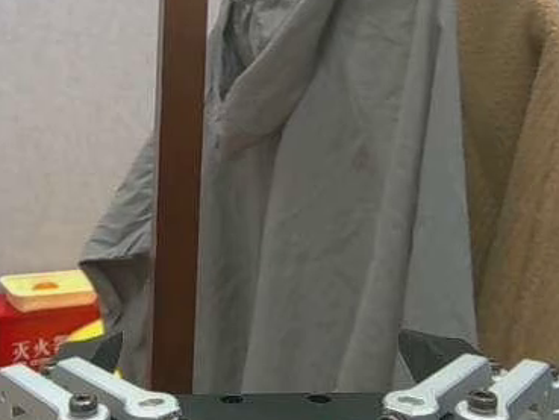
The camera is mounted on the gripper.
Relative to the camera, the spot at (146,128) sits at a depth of 191.3 cm.
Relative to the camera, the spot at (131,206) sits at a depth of 78.1 cm.
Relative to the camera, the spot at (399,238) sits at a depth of 37.8 cm.
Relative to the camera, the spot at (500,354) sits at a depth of 39.0 cm.
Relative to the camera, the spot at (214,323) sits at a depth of 62.6 cm.
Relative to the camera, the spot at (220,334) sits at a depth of 62.1 cm.
